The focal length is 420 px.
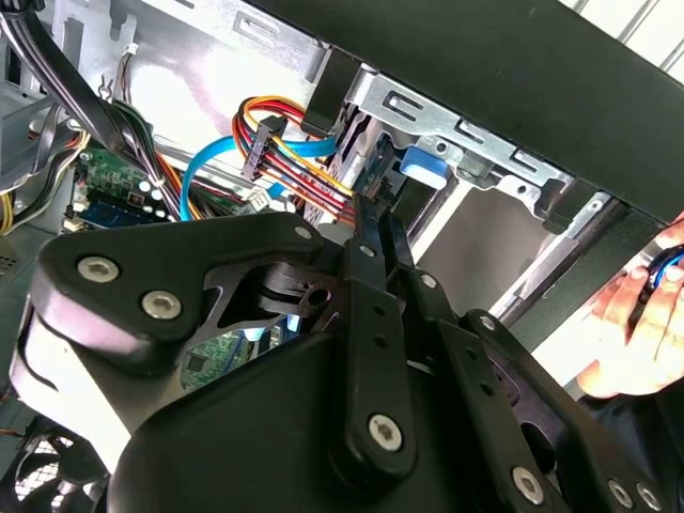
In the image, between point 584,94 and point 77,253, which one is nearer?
point 77,253

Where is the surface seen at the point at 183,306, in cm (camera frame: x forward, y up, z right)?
(7.3, -0.9, -2.7)

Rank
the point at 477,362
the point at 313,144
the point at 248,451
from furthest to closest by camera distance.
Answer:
1. the point at 313,144
2. the point at 477,362
3. the point at 248,451

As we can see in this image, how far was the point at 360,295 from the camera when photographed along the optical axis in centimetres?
9.4

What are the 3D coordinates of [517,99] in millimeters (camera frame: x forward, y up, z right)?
(122, 45, 51)

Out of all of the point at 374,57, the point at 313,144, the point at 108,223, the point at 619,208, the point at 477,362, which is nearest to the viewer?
the point at 477,362

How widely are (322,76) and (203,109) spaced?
0.199 metres

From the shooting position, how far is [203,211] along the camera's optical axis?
0.862 feet

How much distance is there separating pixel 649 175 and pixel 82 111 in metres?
0.211

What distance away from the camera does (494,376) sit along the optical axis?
90 mm

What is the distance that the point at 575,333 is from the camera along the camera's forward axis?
1.408 feet

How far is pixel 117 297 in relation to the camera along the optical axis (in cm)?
6.8

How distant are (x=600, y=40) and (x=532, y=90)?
20 mm

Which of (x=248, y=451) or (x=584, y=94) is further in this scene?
(x=584, y=94)

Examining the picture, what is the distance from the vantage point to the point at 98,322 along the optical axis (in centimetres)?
6.5

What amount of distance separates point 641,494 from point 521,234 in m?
0.139

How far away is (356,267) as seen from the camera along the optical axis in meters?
0.112

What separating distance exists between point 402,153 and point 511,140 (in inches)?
1.55

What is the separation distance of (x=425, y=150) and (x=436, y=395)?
0.290 feet

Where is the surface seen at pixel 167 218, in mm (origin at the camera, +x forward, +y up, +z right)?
(313, 26, -129)

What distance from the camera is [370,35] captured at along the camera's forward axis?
11.2 cm

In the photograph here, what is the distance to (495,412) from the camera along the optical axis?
0.259 ft

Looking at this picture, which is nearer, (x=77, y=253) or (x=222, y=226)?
(x=77, y=253)
